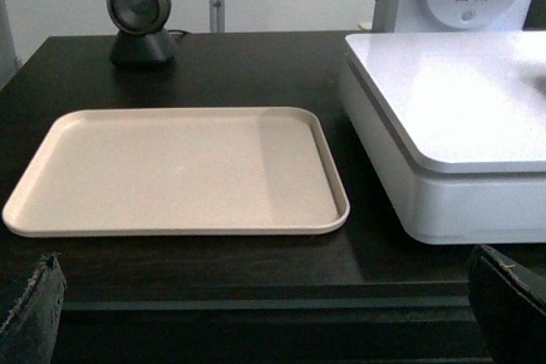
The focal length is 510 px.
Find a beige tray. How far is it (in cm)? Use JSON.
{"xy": [112, 172], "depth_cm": 51.2}
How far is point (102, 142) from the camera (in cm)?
56.3
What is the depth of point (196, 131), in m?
0.58
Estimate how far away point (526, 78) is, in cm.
47.6
